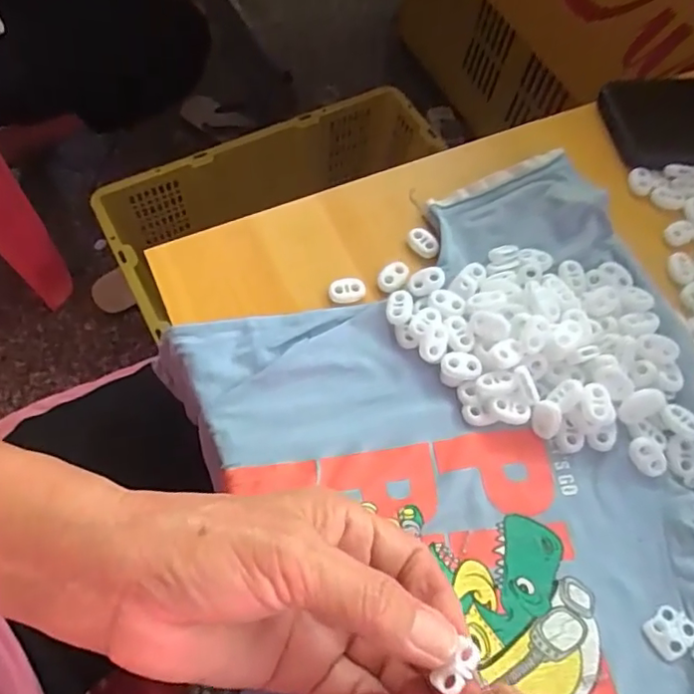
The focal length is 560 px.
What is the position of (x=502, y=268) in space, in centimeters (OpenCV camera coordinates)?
(9.6, -4.9, 34.8)

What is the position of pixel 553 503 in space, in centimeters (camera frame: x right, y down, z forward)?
(10.8, 8.2, 30.0)

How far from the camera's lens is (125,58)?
72.6cm

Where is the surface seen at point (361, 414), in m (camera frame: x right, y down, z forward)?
(0.008, 0.038, 0.313)

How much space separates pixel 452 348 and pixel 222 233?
6.50 inches

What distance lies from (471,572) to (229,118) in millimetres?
1046

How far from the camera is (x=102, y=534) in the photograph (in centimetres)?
19.3

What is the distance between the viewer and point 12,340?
2.914ft

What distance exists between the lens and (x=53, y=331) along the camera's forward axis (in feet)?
2.962

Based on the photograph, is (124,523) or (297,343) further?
(297,343)

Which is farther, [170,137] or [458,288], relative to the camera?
[170,137]

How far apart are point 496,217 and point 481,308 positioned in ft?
0.262

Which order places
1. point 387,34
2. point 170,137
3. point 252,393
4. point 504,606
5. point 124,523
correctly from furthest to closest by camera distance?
1. point 387,34
2. point 170,137
3. point 252,393
4. point 504,606
5. point 124,523

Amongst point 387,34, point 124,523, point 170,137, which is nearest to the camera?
point 124,523

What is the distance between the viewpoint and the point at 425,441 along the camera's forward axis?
1.014ft

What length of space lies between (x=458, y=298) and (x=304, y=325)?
93 millimetres

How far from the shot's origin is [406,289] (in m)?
0.339

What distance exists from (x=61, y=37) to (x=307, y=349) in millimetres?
614

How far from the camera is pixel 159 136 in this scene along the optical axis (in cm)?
108.4

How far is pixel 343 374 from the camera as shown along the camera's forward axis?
319mm

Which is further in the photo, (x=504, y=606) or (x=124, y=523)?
(x=504, y=606)

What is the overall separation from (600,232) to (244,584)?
1.017 ft

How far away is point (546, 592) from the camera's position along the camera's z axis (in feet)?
0.928
